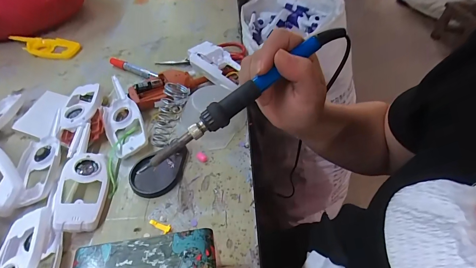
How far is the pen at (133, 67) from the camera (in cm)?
55.8
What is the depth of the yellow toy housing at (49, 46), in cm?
62.3
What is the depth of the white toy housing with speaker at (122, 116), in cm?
45.6
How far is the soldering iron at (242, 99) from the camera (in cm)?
23.7
